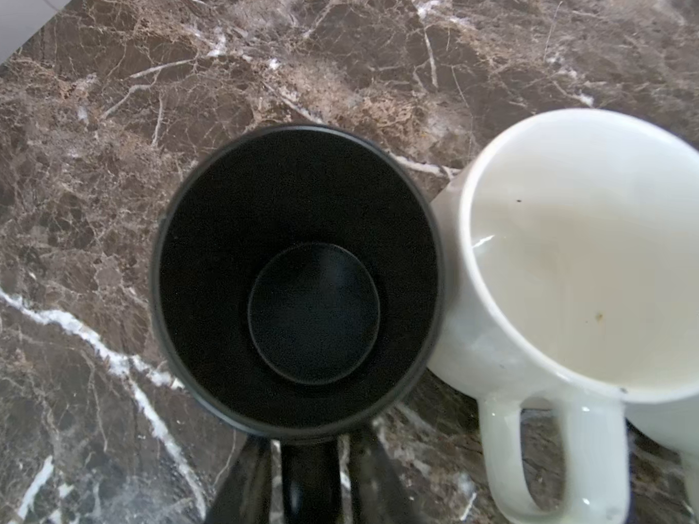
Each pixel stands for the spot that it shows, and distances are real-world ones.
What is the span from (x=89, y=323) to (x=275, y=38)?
209 millimetres

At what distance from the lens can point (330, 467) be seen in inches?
3.65

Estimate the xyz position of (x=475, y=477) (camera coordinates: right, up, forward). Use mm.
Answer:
(56, -92, 170)

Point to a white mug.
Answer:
[607,271]

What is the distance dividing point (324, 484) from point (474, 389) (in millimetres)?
84

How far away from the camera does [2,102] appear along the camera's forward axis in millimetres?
209

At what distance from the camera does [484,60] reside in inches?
9.04

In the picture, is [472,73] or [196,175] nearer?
[196,175]

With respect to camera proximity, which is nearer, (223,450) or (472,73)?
(223,450)

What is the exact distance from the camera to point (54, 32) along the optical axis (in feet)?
0.74

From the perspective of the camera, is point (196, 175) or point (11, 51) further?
point (11, 51)

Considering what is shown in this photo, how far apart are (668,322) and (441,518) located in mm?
116

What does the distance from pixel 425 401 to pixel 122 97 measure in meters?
0.26

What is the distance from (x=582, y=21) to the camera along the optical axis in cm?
24.0

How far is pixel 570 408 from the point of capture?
0.345 feet

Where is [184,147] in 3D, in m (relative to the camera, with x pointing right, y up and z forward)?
(-0.106, 0.069, 0.205)

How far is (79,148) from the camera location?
0.20 m

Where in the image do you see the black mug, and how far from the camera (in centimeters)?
[299,271], 14.5 centimeters

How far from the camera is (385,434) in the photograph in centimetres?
17.1
